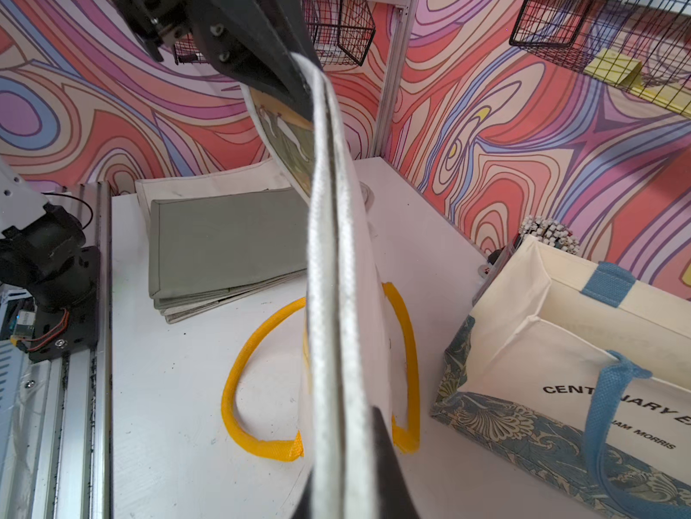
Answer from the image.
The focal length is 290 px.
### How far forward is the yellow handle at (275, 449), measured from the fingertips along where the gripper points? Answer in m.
Roughly 0.155m ahead of the tips.

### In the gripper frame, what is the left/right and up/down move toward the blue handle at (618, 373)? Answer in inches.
Go 8.0in right and 3.5in down.

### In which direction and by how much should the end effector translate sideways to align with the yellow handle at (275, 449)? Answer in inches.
I'd say 4.0in left.

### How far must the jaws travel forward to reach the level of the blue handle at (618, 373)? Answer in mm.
105mm along the approach axis.

